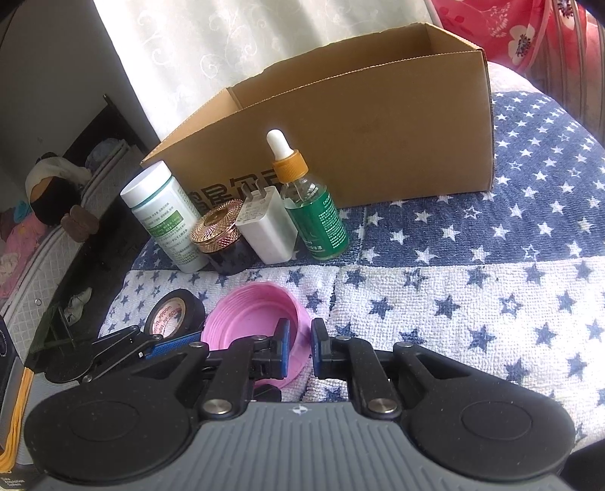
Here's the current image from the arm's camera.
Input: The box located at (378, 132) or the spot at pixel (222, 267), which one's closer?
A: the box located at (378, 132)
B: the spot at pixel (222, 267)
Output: A: the box located at (378, 132)
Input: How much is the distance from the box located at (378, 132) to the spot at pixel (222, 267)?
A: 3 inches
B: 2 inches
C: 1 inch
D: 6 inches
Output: D: 6 inches
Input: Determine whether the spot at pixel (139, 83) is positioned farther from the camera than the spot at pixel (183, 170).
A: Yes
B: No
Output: A: Yes
